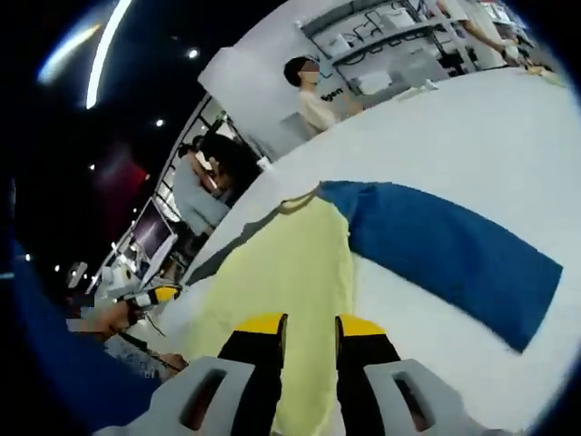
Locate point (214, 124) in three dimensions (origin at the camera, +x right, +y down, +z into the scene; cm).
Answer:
(-183.4, -217.0, 336.5)

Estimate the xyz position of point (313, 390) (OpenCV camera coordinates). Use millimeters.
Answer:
(12, 153, 133)

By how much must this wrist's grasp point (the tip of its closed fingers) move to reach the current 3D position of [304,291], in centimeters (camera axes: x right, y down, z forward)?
(-0.7, 2.9, 11.7)

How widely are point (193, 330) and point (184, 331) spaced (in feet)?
0.184

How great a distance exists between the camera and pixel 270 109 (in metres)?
2.396

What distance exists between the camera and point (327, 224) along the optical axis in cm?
32.0

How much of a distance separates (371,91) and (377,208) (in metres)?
2.168

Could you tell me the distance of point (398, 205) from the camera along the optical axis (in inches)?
9.51

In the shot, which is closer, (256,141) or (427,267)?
(427,267)

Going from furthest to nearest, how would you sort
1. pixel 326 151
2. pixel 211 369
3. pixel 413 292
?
pixel 326 151
pixel 413 292
pixel 211 369

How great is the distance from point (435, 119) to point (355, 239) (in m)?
0.418

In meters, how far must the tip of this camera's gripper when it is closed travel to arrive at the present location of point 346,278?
0.094

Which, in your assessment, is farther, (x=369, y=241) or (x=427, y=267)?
(x=369, y=241)

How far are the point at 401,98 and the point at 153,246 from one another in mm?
1494

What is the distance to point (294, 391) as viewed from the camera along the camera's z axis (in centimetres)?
14.2

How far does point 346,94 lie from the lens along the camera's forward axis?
2125 millimetres

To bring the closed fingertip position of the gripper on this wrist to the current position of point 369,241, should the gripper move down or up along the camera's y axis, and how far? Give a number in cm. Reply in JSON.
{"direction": "up", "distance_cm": 3.8}

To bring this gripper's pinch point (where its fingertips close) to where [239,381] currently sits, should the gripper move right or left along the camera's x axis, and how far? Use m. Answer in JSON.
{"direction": "left", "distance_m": 0.032}

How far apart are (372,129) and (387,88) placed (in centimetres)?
163.2

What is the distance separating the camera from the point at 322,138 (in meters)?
0.935

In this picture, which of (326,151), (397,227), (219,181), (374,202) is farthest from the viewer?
(219,181)

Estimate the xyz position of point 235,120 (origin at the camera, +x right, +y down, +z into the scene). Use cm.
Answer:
(-99.9, -162.8, 248.4)

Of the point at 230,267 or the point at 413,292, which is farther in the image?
the point at 230,267

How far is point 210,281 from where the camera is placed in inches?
18.98

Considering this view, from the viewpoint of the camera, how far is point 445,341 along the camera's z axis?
10.0cm

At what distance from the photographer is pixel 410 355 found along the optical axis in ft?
0.368

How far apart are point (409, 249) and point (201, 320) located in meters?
0.427
